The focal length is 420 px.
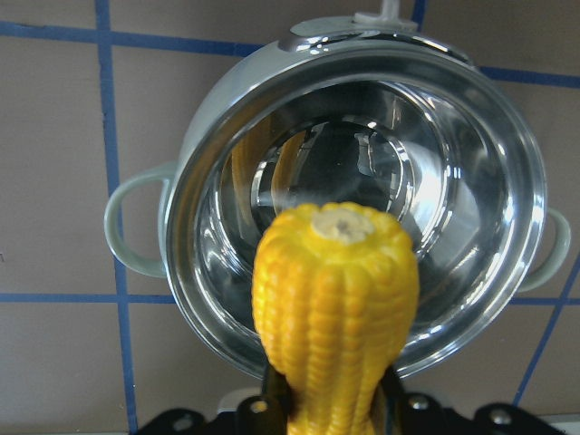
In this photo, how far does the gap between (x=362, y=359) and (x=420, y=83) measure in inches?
6.64

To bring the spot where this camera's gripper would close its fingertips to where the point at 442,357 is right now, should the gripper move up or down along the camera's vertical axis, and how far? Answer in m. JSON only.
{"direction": "down", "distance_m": 0.045}

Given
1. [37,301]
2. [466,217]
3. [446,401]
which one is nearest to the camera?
[466,217]

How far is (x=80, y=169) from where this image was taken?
1.165 feet

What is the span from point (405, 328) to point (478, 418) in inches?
1.10

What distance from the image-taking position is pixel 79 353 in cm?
43.6

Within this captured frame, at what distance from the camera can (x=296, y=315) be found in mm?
111

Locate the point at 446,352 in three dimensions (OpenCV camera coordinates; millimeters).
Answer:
(112, 99, 307)

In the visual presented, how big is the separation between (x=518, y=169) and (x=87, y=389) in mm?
470

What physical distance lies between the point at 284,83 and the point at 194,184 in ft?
0.239

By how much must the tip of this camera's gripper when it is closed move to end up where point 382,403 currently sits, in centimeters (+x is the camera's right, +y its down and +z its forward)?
(1.4, -0.3, -3.7)

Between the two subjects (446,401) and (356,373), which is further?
(446,401)

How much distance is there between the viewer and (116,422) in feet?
1.589

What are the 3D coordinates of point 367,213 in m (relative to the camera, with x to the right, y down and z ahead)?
(0.022, -0.001, 0.123)

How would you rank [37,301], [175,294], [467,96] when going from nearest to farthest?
[467,96] → [175,294] → [37,301]

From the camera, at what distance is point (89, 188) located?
0.363 meters

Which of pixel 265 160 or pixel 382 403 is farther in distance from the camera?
pixel 265 160

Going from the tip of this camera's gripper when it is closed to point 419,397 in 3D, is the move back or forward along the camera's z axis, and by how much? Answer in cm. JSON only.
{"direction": "back", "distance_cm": 4.6}

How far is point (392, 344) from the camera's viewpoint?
0.119 meters

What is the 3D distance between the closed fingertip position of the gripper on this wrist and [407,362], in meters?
0.176

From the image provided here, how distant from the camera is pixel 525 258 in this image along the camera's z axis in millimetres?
274

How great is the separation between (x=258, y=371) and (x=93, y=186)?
8.37 inches

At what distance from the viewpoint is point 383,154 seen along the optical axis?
340 mm

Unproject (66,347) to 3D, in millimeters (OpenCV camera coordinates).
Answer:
(-234, 135, 431)

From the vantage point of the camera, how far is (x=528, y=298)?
18.67 inches

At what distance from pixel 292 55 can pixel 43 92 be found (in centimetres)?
21.9

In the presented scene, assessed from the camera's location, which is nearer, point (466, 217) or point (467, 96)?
point (467, 96)
